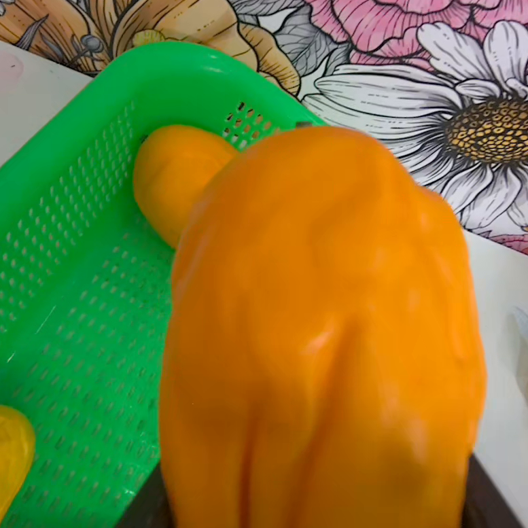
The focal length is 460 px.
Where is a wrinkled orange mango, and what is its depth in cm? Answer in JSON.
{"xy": [316, 375], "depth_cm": 6.7}
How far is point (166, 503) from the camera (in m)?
0.074
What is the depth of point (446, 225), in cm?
8.4
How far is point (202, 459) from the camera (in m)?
0.070
